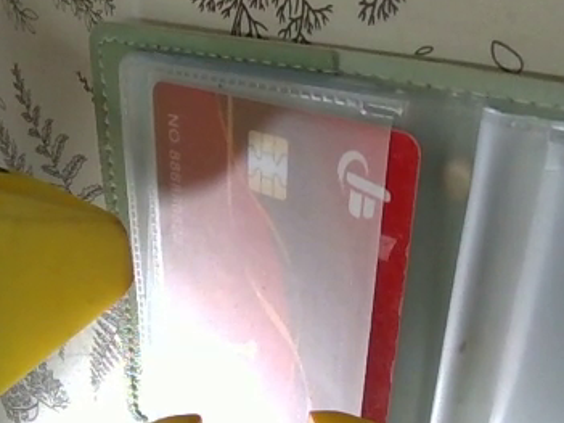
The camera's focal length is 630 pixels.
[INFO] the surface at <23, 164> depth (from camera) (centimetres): 17.6
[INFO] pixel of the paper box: No paper box visible
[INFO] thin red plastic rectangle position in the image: <261, 253>
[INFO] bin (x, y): No bin in this image
